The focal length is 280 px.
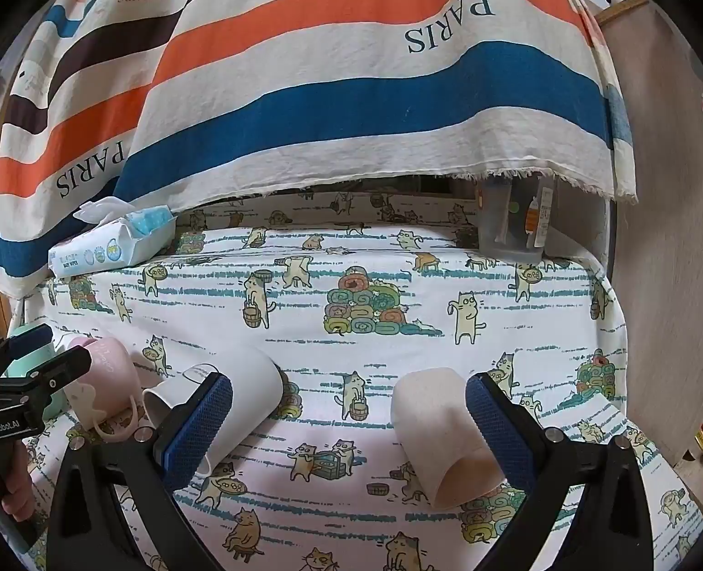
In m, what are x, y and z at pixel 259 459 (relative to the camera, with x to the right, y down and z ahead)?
(-0.078, 0.147, 0.196)

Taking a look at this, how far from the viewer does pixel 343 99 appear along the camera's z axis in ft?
0.774

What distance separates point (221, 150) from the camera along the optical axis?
0.279 m

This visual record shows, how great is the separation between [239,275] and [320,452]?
0.575ft

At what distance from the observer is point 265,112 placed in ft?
0.808

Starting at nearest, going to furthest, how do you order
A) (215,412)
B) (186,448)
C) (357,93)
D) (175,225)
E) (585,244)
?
(186,448)
(215,412)
(357,93)
(585,244)
(175,225)

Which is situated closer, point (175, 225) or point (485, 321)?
point (485, 321)

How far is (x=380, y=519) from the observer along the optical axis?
14.2cm

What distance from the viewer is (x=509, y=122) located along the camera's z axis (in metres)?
0.159

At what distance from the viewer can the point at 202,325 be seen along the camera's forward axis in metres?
0.256

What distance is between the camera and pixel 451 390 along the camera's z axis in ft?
0.642

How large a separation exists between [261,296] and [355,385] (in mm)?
125

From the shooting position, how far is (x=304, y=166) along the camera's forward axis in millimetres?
263

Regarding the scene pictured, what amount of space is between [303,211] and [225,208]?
122 mm

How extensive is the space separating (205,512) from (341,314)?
20.7 cm

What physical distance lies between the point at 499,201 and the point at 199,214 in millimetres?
405

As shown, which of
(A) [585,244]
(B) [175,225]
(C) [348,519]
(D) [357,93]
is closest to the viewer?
(C) [348,519]

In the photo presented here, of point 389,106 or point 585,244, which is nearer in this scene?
point 389,106

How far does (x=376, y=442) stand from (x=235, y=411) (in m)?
0.124

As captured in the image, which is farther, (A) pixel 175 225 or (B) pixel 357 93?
(A) pixel 175 225

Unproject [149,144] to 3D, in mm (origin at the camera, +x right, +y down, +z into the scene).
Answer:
(-258, -183, 256)

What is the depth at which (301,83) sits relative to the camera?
22.9cm

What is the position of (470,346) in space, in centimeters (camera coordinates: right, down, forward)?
(11.6, 5.8, 25.2)
